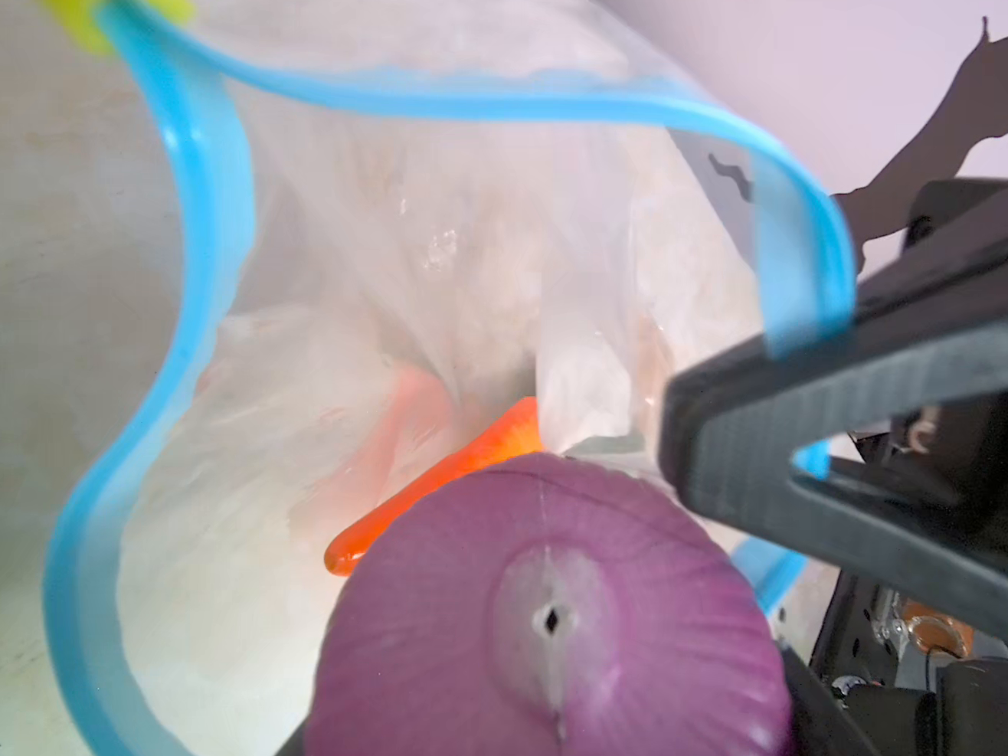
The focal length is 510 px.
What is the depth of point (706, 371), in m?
0.072
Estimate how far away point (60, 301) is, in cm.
19.9
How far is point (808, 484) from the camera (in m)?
0.072
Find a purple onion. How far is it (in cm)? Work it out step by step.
Location: (550, 716)
Edge pixels: (320, 663), (780, 661)
Size in pixels = √((780 - 320)² + (663 - 661)²) = 460 px
Real size ≈ 6.0 cm
Depth = focal length × real size / size in pixels = 510 × 6.0 / 460 = 6.7 cm
